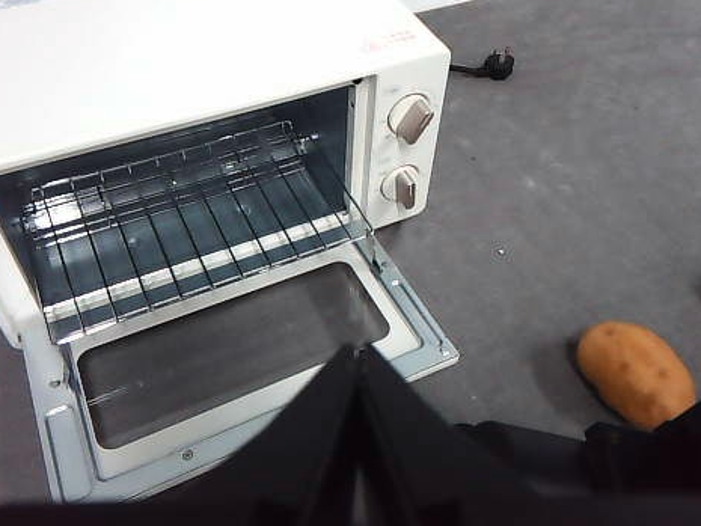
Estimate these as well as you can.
**Question:** Checking: how far is the oven at (166, 18) from my camera right now (millimetres)? Use a full sentence.
**Answer:** The oven at (166, 18) appears at a camera distance of 513 millimetres.

**Question:** Compute the norm of the vector from the oven at (166, 18) to the spot at (695, 371). Give it in millimetres. Use a full sentence.
**Answer:** Going straight from the oven at (166, 18) to the spot at (695, 371) covers 508 millimetres.

**Question:** Tell me how much more distant the spot at (587, 326) is than the spot at (499, 493). Give it in millimetres. Use a full sentence.
**Answer:** The distance from the camera to the spot at (587, 326) exceeds that to the spot at (499, 493) by 515 millimetres.

**Question:** Quick one: depth of the spot at (695, 371) (millimetres)? Use a full sentence.
**Answer:** Judging by eye, the spot at (695, 371) is 570 millimetres from the camera.

**Question:** Assess if the spot at (154, 455) is at a larger distance from the camera than the spot at (202, 498). Return a boolean.
**Answer:** True

